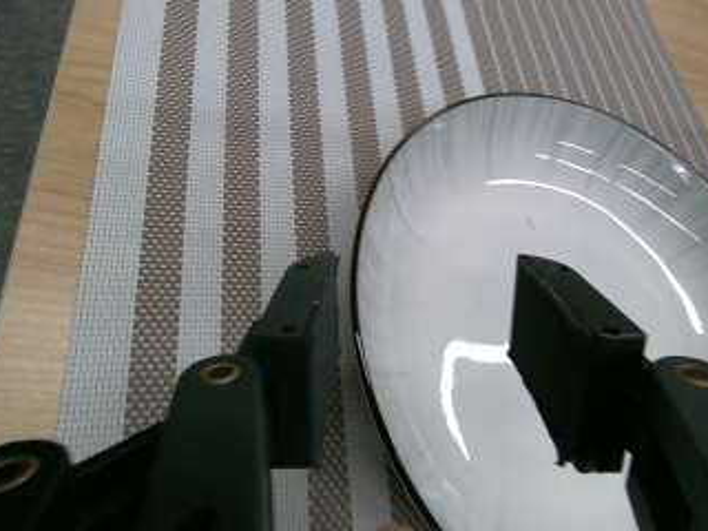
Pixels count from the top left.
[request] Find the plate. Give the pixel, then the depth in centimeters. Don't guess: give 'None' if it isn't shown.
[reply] (580, 222), 18.7 cm
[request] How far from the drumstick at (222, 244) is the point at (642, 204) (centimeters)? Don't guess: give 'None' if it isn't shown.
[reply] None
